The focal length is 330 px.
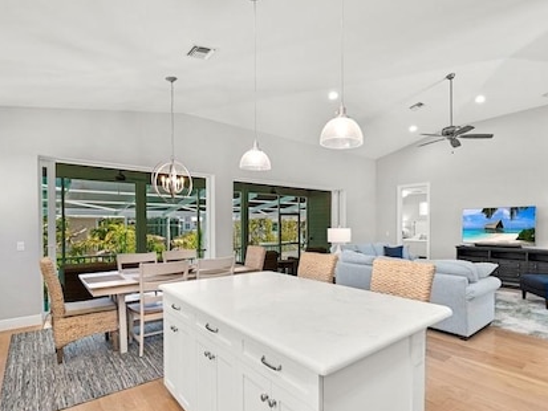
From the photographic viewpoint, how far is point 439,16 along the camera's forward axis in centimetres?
302

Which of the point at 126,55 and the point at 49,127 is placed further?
the point at 49,127

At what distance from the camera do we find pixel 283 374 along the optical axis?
50.9 inches

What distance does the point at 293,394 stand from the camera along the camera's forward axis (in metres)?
1.23

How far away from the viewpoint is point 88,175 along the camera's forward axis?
5.24 meters

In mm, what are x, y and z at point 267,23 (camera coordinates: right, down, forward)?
(-33, -1535, 2907)

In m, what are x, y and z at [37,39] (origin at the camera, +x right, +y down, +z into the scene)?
(-1.85, -1.31, 2.90)

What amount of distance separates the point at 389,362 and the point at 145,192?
5133 millimetres

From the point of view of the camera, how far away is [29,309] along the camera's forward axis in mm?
4475

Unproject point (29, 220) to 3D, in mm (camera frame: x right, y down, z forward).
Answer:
(-3059, 219, 4491)

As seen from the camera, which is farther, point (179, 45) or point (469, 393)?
point (179, 45)

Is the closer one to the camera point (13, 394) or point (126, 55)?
point (13, 394)

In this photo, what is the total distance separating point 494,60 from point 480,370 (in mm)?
4349

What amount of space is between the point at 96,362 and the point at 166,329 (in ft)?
4.30

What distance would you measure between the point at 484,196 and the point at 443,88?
278cm

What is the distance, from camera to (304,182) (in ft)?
24.2

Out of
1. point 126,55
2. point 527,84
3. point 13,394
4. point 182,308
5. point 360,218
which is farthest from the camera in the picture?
point 360,218

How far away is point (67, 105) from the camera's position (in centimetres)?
464

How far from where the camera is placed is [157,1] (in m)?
2.55

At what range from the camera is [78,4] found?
99.2 inches

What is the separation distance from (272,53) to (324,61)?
2.27 feet

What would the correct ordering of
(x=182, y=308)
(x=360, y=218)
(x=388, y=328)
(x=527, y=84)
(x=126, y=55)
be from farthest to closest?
(x=360, y=218), (x=527, y=84), (x=126, y=55), (x=182, y=308), (x=388, y=328)

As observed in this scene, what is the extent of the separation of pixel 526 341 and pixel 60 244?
6230 mm
